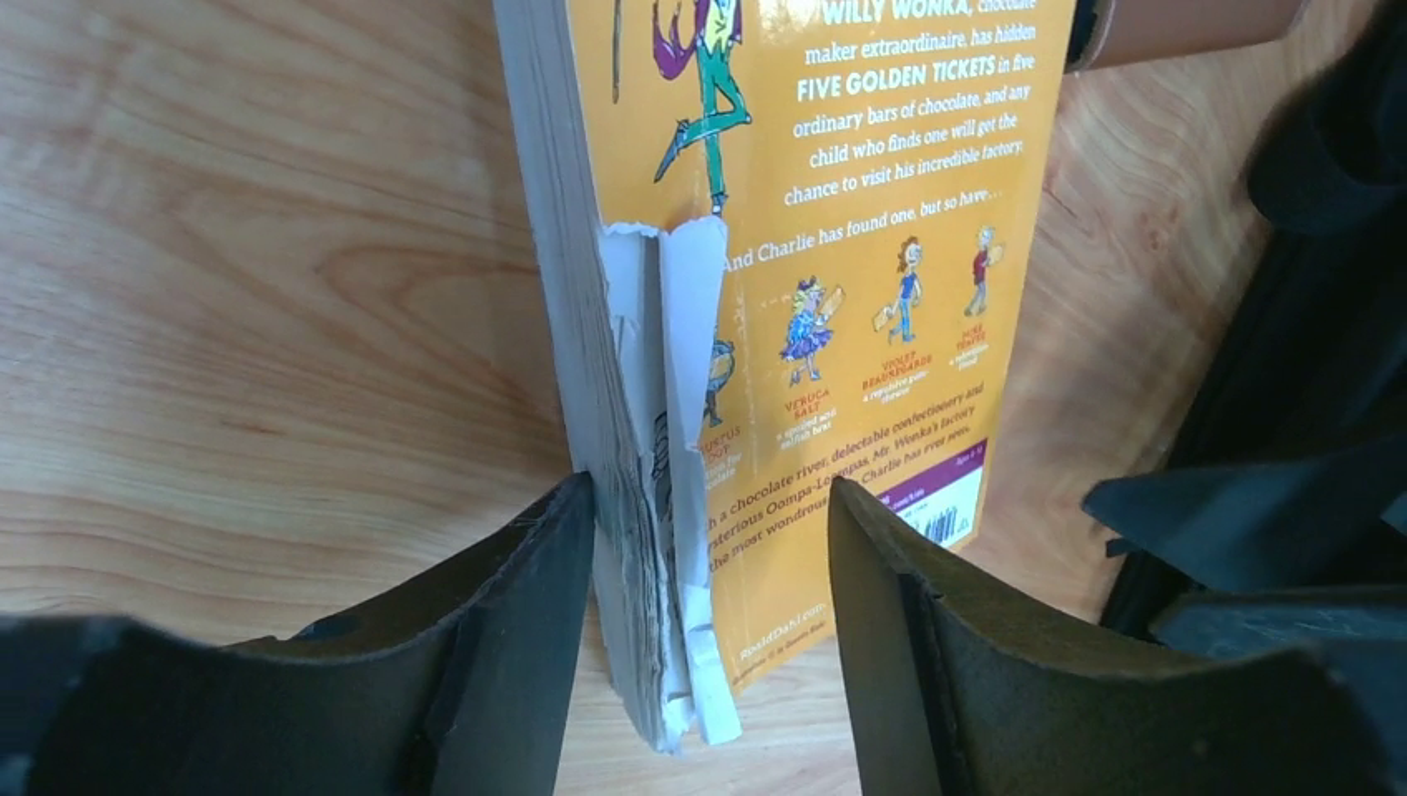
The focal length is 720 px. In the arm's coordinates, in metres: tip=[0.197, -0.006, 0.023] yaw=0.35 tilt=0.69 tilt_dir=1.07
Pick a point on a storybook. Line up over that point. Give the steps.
Storybook: pixel (783, 148)
Where the gripper would land: (704, 484)
Gap right in the image ≈ 0.015 m
Gap up in the image ≈ 0.067 m
Image right, in the arm's axes = (cos(yaw), sin(yaw)) = (cos(0.35), sin(0.35)) = (0.939, 0.343)
Image up, in the arm's axes = (-sin(yaw), cos(yaw)) = (-0.343, 0.939)
Move = gap right × image right + gap up × image up = 0.015 × (0.939, 0.343) + 0.067 × (-0.343, 0.939) = (-0.009, 0.068) m
New position = tip + move = (0.197, -0.006) + (-0.009, 0.068) = (0.188, 0.062) m
Length of the move = √((-0.009)² + 0.068²) = 0.069 m
Already lined up (within 0.02 m)? 0.069 ≥ 0.02, so no
